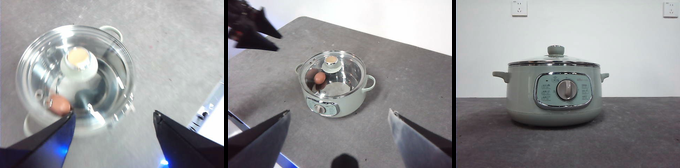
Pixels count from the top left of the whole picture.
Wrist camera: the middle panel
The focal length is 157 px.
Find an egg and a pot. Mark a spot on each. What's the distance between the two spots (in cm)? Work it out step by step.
Egg: pixel (319, 77), depth ~ 61.7 cm
Pot: pixel (333, 100), depth ~ 48.9 cm
Offset in the image plane ~ 9.6 cm
Depth offset = 61.7 - 48.9 = 12.8 cm
Straight-line distance = sqrt(offset in the image plane**2 + depth offset**2) = sqrt(9.6**2 + 12.8**2) = 16.0 cm
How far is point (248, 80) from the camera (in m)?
0.743
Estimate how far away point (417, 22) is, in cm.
76.6
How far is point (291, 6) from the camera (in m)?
1.150
